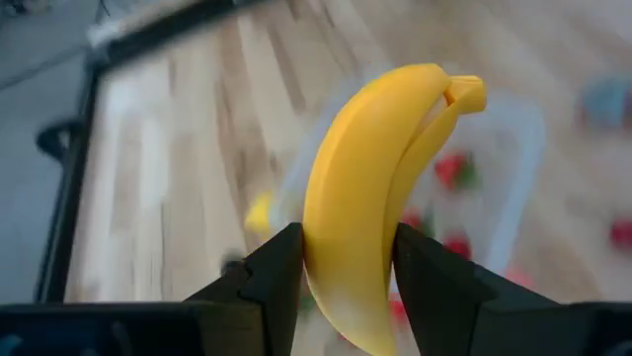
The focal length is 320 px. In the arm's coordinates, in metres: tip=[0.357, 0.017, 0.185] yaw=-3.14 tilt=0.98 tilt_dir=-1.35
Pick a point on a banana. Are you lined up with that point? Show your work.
Banana: pixel (375, 188)
Spot straight below the gripper: (348, 236)
Offset right in the image ≈ 0.014 m
Offset up in the image ≈ 0.001 m
Image right, in the arm's axes = (cos(yaw), sin(yaw)) = (cos(-3.14), sin(-3.14)) = (-1.000, -0.002)
Image up, in the arm's axes = (-sin(yaw), cos(yaw)) = (0.002, -1.000)
Move = offset right · image right + offset up · image up = 0.014 · (-1.000, -0.002) + 0.001 · (0.002, -1.000) = (-0.014, -0.001) m
Goal = tip + move = (0.357, 0.017) + (-0.014, -0.001) = (0.343, 0.016) m
Length of the move = √((-0.014)² + (-0.001)²) = 0.014 m
Lined up (within 0.02 m)? 0.014 < 0.02, so yes
